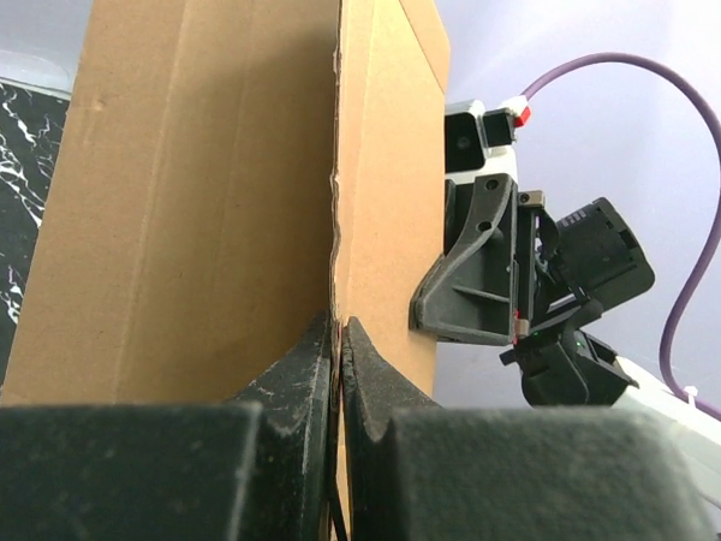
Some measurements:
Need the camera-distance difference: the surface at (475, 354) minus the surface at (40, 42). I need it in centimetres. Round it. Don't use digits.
Twenty-one centimetres
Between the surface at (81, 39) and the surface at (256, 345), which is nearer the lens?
The surface at (256, 345)
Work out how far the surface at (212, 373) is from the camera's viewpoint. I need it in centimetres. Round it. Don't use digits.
Fifteen centimetres
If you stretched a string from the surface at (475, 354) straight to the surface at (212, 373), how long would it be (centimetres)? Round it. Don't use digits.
Sixty-four centimetres
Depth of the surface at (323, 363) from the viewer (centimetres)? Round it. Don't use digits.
Ten centimetres
